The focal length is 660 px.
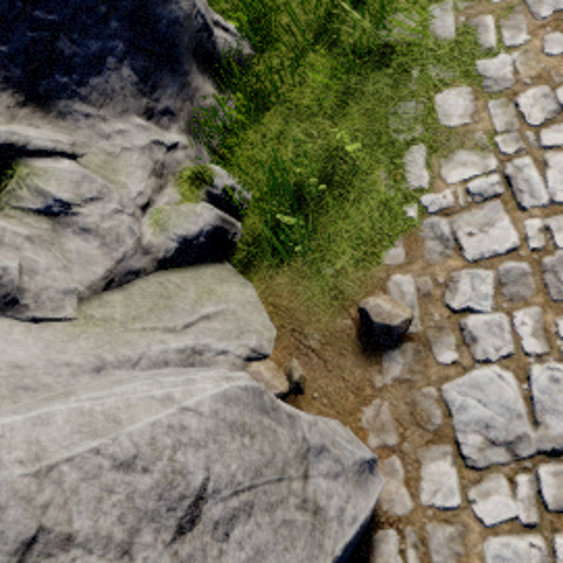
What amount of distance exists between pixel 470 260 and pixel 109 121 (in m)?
2.44

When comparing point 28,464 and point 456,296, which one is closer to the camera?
point 28,464

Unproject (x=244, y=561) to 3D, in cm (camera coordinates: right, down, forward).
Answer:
(-12, 93, 235)

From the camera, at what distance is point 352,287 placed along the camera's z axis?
418 centimetres

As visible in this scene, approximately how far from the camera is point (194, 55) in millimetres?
4724

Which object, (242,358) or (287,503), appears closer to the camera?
(287,503)

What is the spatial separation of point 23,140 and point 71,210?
46 centimetres

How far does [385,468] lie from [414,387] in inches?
18.8

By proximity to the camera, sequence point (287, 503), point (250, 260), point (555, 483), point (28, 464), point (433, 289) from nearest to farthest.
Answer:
point (28, 464), point (287, 503), point (555, 483), point (433, 289), point (250, 260)

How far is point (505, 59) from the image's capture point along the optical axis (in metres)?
4.42

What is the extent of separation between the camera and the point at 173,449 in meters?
2.25

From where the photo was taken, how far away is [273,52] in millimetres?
5285

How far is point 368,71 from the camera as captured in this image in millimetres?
4771

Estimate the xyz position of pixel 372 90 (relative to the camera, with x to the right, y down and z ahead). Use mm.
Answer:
(670, -1400, 4692)

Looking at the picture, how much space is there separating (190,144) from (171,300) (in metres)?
1.21

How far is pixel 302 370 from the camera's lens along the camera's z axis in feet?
13.3

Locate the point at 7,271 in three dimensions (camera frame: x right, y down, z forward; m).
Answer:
(-1.35, -0.07, 3.35)

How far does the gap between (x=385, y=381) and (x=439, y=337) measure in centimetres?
41

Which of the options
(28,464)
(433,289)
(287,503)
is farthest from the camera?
(433,289)

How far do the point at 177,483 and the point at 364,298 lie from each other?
7.13 feet

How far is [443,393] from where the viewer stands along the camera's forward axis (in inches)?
151

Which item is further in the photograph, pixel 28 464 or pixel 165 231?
pixel 165 231

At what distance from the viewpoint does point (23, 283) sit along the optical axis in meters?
3.49
